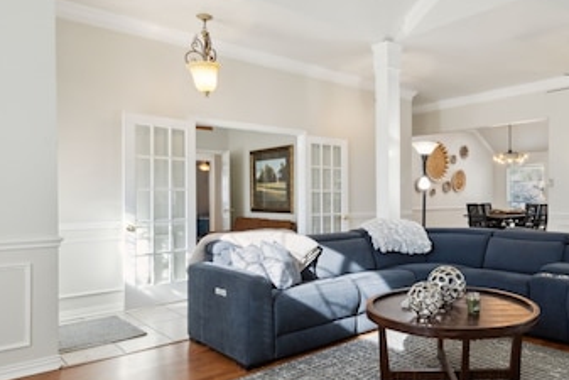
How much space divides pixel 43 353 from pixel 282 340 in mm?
1647

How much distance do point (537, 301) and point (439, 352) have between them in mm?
1179

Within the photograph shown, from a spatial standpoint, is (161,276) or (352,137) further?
(352,137)

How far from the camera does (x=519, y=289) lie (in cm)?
369

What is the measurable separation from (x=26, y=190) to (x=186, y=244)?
2.19m

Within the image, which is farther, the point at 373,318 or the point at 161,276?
the point at 161,276

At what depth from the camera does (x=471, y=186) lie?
1015 centimetres

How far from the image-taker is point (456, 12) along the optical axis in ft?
14.7

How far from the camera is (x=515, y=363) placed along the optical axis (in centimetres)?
254

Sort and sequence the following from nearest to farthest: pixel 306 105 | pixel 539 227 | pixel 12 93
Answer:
pixel 12 93 < pixel 306 105 < pixel 539 227

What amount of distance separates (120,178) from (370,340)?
3.13 m

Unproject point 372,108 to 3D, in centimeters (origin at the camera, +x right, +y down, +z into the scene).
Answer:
(146, -131, 731)

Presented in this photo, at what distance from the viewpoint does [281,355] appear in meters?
3.34

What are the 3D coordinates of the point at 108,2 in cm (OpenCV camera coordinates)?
(-158, -177, 487)

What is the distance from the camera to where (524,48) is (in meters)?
5.13

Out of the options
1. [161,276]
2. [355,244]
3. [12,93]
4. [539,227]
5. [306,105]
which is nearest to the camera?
[12,93]

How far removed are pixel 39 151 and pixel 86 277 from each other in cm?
184

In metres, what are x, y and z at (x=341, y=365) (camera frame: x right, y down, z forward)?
(0.41, 1.21, 3.11)

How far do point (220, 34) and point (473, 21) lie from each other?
283cm

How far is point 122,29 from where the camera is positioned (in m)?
5.26

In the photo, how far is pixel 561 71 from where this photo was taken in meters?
5.95

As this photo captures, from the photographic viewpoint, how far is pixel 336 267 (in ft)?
14.2

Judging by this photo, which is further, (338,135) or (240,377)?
(338,135)
